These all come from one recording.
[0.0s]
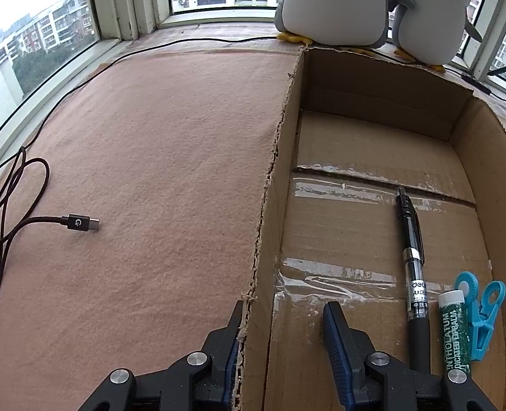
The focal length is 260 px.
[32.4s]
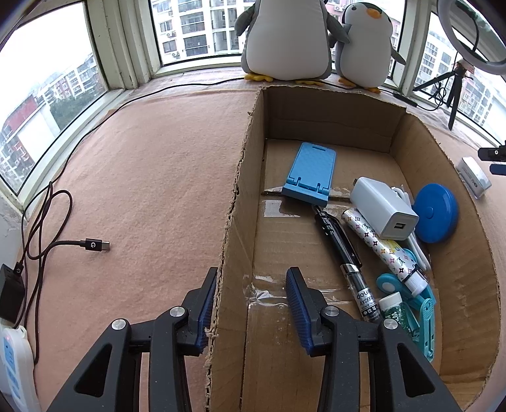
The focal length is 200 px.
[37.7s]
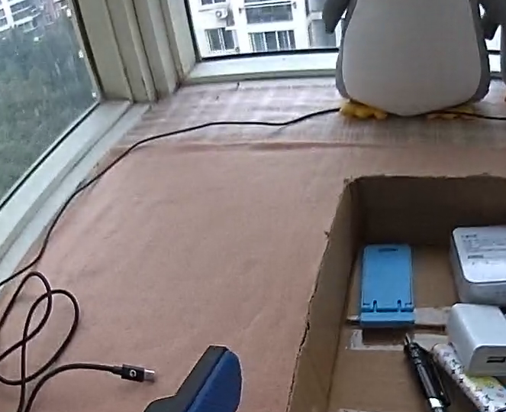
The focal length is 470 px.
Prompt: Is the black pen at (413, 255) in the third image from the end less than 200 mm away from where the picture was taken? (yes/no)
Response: Yes.

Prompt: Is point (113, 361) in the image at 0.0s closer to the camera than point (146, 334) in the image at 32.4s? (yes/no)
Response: No.

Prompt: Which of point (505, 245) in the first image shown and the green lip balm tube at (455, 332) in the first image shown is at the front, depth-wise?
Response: The green lip balm tube at (455, 332) in the first image shown.

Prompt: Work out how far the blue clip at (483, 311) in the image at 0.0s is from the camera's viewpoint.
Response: 101 mm.

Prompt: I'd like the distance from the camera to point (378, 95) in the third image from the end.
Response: 198 mm.

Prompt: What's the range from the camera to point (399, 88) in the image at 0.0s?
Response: 188 mm.

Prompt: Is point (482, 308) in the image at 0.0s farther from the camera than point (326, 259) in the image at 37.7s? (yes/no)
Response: No.

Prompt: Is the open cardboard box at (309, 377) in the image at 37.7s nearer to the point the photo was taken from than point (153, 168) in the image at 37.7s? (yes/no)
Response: Yes.

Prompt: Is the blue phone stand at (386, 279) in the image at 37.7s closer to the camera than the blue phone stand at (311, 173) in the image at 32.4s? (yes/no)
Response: No.

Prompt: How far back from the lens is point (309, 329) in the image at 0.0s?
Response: 119 mm.

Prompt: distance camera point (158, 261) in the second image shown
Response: 139 mm.

